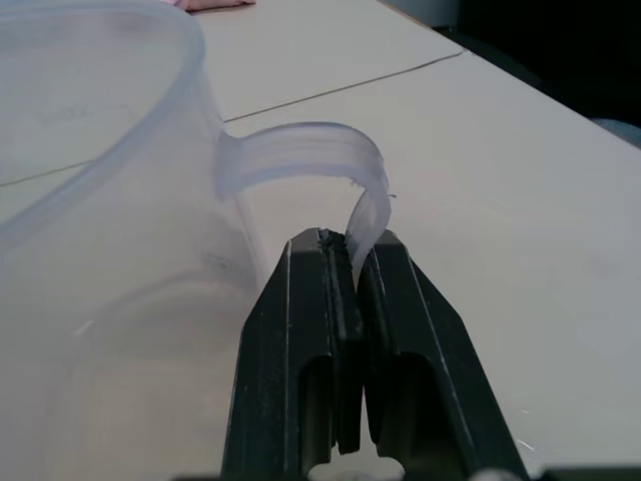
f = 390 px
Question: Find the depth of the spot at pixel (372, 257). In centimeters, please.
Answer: About 7.0 centimeters from the camera.

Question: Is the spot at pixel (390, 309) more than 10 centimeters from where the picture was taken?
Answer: no

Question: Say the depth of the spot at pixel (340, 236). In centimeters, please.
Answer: 7.8 centimeters.

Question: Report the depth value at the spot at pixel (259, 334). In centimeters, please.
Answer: I'd estimate 6.2 centimeters.

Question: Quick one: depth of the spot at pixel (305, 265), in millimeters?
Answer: Close to 70 millimeters.

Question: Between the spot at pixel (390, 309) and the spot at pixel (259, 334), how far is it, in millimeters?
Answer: Just about 21 millimeters.

